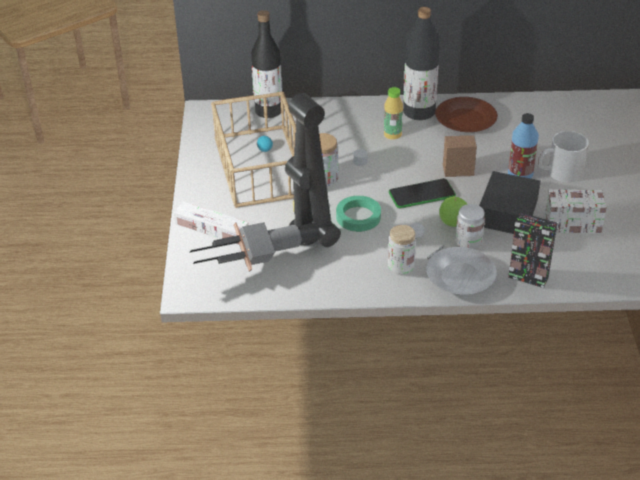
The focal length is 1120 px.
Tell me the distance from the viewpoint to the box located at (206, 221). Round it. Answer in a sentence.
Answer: It's roughly 2.6 m from the lens.
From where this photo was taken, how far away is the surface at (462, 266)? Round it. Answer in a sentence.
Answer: The camera is 2.6 m from the surface at (462, 266).
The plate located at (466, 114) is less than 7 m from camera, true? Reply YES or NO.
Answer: YES
